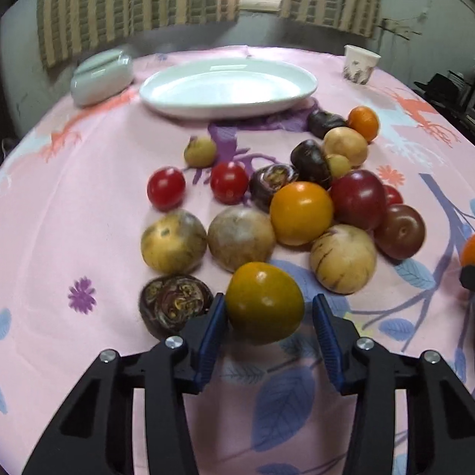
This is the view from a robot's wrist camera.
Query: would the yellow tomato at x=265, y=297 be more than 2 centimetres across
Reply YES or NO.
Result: YES
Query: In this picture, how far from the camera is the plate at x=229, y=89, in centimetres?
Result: Depth: 29.0 centimetres.
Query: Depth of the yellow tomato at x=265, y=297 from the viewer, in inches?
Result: Depth: 3.9 inches.
